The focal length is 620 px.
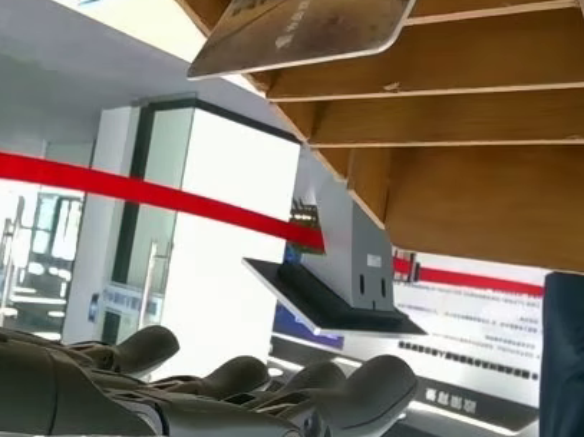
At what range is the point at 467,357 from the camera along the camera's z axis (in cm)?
678.4

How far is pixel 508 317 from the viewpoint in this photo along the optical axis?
6576 millimetres

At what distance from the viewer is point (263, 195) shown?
411.0 centimetres

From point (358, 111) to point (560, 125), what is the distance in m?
0.066

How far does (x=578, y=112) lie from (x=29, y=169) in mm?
1077

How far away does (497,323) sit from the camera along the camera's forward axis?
6.657 meters

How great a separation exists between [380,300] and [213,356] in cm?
228.3

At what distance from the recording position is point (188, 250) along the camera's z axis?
136.97 inches

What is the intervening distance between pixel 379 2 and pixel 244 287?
3.745m

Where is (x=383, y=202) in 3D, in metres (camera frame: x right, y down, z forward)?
(0.037, -0.007, 0.258)

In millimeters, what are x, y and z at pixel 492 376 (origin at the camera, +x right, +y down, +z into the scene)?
(2070, 1638, 6555)

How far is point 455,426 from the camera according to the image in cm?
669.0

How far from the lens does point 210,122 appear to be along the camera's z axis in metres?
3.718

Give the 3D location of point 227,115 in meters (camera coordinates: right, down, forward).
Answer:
(-0.405, -0.639, 3.806)

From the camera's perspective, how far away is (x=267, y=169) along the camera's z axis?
4.126 metres

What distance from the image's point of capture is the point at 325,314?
143.4cm
